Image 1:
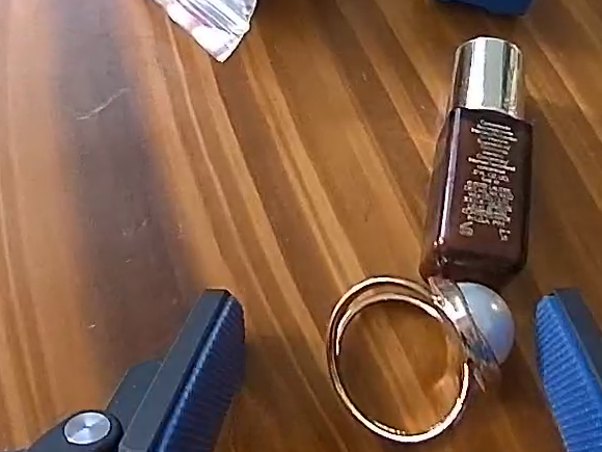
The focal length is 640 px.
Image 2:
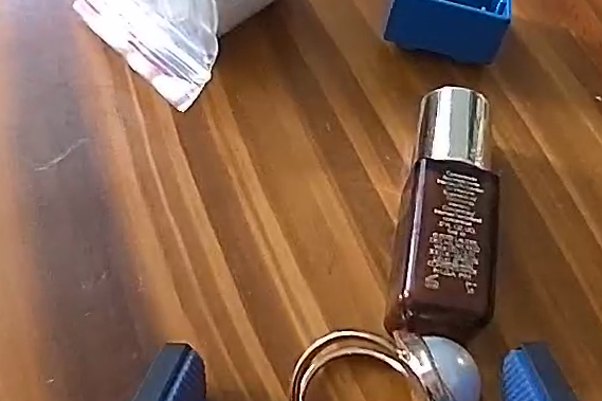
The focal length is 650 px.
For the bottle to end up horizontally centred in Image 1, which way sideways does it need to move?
Left
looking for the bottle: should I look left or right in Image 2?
Right
